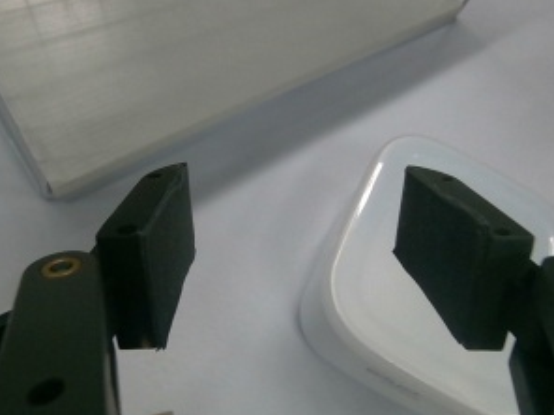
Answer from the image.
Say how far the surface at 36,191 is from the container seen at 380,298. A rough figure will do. The straight-line distance between the surface at 36,191 and the container seen at 380,298 is 19 centimeters.
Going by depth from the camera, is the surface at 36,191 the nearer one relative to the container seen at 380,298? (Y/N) N
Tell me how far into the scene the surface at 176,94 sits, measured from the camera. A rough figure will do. The distance from the camera to the surface at 176,94 is 26 centimeters.
